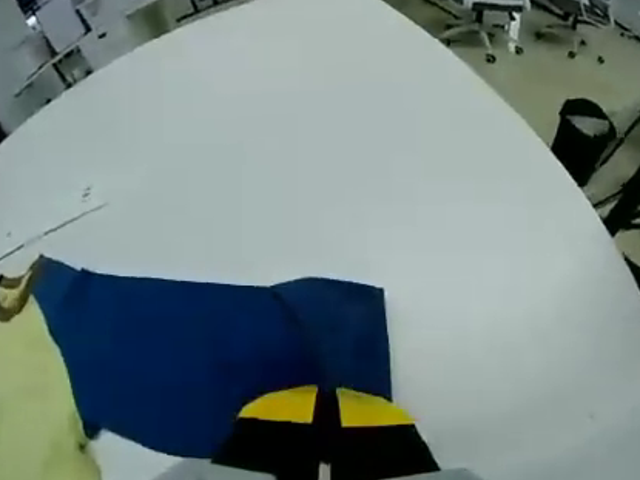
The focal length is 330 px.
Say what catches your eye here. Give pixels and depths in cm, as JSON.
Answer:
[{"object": "blue sleeve", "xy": [218, 343], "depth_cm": 19.8}]

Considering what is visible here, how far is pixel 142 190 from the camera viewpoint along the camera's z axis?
309mm

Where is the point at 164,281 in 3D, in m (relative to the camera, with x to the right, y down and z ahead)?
(-0.123, 0.033, 0.235)

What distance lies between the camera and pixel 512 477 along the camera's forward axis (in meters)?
0.124

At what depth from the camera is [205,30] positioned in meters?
0.584

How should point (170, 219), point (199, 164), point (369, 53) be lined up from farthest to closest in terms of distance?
1. point (369, 53)
2. point (199, 164)
3. point (170, 219)

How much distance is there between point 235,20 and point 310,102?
451mm

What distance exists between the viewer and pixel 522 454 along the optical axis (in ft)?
0.426

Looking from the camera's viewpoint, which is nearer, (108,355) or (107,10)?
(108,355)

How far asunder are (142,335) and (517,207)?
0.988 feet

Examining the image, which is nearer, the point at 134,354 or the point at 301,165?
the point at 134,354

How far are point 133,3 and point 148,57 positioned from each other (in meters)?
1.686

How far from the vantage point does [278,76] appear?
383mm

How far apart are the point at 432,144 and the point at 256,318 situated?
206 mm

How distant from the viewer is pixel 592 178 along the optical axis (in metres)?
1.024

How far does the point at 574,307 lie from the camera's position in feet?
0.551

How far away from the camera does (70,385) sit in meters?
0.195

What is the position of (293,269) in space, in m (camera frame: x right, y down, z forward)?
(-0.018, 0.021, 0.225)
